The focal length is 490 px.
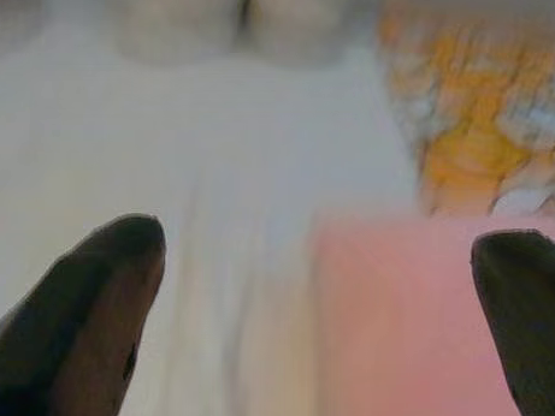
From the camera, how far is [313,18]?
883 millimetres

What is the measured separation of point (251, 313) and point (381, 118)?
1.239 feet

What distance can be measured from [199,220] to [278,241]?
0.080 metres

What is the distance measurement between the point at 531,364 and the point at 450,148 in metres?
0.543

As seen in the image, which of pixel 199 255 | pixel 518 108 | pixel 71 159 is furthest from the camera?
pixel 518 108

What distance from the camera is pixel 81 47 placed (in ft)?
2.678

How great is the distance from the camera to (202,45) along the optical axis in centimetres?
84.9

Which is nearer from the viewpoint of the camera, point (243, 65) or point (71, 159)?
point (71, 159)

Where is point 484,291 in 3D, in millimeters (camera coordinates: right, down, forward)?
(42, 17, 101)

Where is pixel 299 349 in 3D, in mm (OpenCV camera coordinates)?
(16, 103, 362)

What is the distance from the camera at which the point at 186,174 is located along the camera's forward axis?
0.532m

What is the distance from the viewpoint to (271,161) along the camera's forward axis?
56.4 centimetres

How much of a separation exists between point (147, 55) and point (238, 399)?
63.8 centimetres

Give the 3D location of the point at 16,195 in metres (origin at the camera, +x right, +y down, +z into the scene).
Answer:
(-0.260, -0.013, 0.490)

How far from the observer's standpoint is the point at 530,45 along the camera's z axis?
871 mm

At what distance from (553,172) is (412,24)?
510mm

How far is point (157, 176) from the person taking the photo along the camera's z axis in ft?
1.736

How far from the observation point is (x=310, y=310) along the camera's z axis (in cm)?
39.1

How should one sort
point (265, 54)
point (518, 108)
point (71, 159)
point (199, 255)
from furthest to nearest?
point (265, 54) > point (518, 108) > point (71, 159) > point (199, 255)

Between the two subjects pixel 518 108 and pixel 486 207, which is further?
pixel 518 108

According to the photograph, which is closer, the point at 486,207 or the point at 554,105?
the point at 486,207

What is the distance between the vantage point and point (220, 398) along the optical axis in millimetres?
328

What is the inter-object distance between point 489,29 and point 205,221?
749 millimetres
